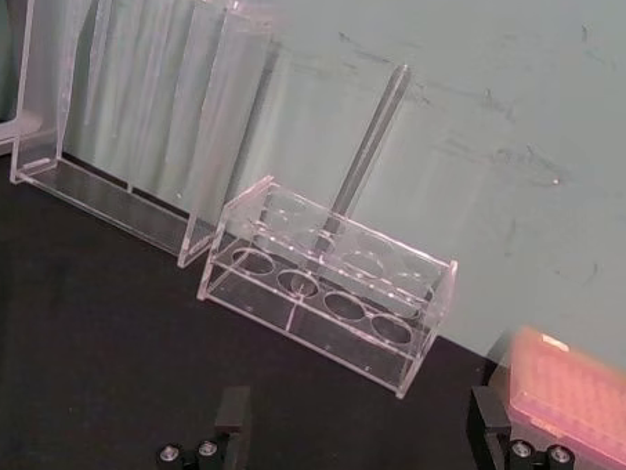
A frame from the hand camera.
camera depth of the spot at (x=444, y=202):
39.5 centimeters.
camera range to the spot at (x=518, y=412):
31.7 centimeters.
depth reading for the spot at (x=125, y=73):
44.2 centimeters.
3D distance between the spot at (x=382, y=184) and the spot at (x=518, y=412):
18.2 centimeters.
